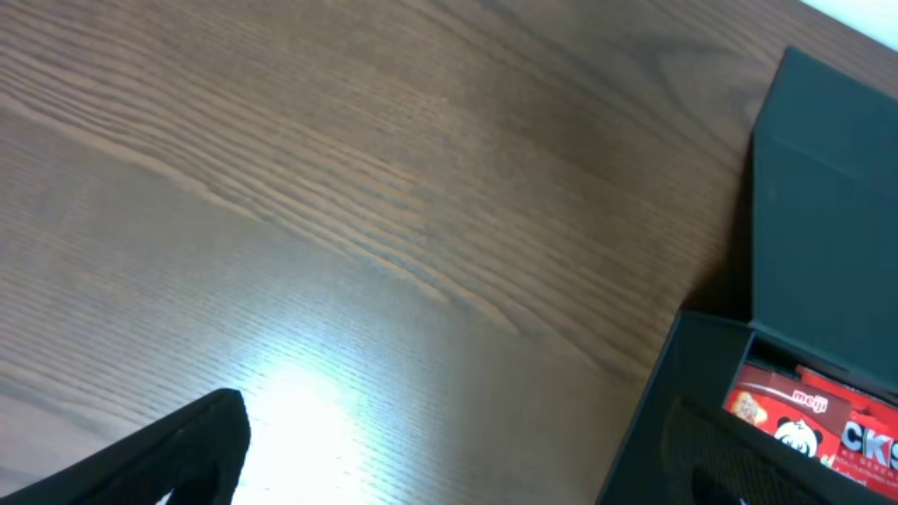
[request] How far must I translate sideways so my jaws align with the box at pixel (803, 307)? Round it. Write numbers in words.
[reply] Right ten inches.
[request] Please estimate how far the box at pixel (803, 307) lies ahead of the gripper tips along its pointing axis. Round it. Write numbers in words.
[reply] Eight inches.
